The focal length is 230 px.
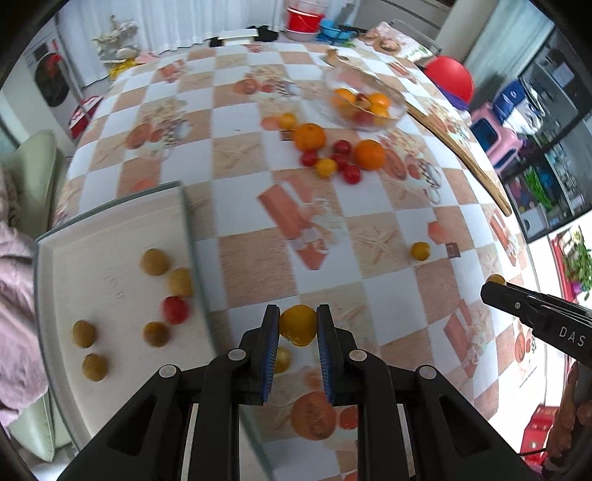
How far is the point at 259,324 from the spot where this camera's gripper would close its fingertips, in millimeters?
70

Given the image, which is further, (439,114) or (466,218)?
(439,114)

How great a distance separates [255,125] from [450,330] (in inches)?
13.39

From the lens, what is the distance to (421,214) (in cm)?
24.7

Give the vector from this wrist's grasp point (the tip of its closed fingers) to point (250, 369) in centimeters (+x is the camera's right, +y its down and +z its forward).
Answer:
(-1.7, 0.7, -5.7)

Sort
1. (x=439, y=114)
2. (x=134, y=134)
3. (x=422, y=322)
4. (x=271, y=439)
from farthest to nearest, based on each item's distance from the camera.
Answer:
(x=439, y=114), (x=134, y=134), (x=422, y=322), (x=271, y=439)

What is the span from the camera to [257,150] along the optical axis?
24.0 cm

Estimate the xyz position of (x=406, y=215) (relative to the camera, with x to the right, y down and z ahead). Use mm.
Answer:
(126, -43, 242)

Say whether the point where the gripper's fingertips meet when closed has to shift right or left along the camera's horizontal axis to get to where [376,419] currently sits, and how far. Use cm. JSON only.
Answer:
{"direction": "right", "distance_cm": 2.2}

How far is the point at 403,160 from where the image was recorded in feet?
0.890

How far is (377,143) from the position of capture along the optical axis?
0.231m

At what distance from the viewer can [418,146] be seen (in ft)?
0.943

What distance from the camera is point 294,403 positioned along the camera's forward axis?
0.168 meters

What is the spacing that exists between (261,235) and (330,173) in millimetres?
98

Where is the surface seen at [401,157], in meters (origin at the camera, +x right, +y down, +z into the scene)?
(0.142, -0.130, 0.272)

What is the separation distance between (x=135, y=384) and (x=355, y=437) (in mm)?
213

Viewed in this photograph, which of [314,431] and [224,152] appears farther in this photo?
[224,152]

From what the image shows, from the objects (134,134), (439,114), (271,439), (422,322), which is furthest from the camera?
(439,114)

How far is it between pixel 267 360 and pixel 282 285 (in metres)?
0.123

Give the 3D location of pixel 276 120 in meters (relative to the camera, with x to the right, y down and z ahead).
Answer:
(-0.028, -0.172, 0.260)

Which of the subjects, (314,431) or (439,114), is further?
(439,114)

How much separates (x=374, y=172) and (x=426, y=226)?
0.089 meters

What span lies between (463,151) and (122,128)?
556mm

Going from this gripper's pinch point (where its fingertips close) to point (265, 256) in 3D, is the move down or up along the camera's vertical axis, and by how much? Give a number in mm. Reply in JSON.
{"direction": "up", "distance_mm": 31}

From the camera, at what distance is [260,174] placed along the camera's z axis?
23.1 centimetres

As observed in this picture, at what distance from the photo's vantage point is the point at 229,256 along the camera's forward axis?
7.89 inches

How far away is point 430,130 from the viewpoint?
31.0 cm
